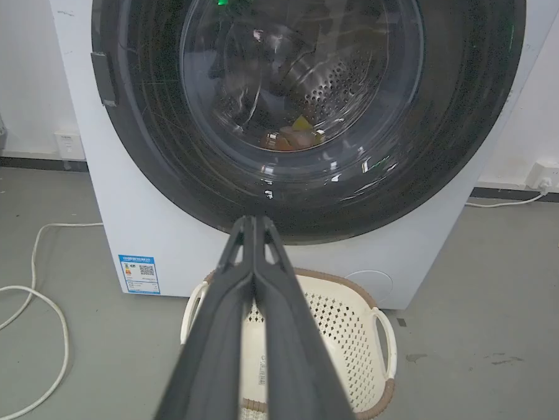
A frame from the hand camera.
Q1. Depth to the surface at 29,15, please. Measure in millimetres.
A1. 772mm.

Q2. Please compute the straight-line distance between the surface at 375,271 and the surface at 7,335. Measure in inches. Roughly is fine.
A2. 29in.

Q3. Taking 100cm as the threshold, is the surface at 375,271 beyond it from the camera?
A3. Nope.

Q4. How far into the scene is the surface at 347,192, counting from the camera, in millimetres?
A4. 446mm.

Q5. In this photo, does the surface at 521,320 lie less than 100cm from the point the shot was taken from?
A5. Yep.

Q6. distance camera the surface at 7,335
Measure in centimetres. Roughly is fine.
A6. 54cm.

